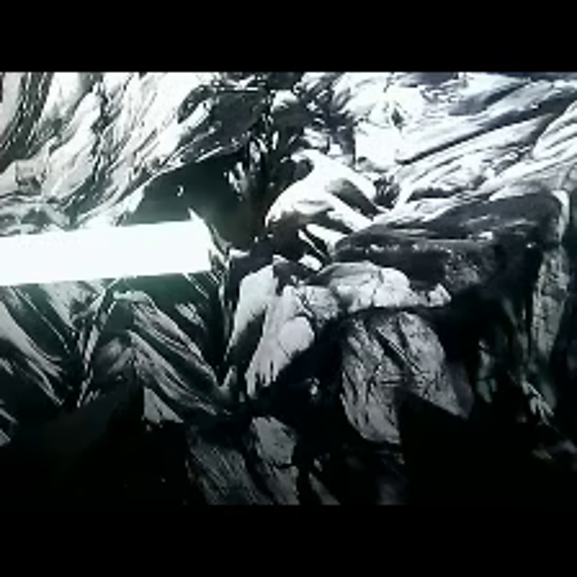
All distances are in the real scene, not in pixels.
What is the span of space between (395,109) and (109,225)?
156mm

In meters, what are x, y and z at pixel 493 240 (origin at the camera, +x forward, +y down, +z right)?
(0.293, -0.040, 0.120)

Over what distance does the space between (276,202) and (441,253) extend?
87 mm

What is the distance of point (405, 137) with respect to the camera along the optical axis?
0.28 m

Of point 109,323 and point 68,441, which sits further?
point 109,323

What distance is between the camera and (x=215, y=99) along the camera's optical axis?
0.29 metres

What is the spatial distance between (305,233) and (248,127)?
59 millimetres

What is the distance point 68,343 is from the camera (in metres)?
0.34

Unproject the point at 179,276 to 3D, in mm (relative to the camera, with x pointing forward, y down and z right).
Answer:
(322, -24, -39)

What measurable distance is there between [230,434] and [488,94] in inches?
8.85

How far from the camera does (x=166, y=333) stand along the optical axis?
1.097ft

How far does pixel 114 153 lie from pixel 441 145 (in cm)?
16.1

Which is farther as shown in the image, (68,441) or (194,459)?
(194,459)

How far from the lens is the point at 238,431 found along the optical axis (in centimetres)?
35.2

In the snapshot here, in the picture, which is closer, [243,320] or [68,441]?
[68,441]

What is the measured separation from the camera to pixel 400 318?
0.31m

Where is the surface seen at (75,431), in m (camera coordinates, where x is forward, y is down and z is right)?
(0.128, 0.024, -0.038)

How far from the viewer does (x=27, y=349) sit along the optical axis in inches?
13.69

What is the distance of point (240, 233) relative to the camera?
30.9cm

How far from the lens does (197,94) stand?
28.6 centimetres

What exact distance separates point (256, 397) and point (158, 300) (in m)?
0.08
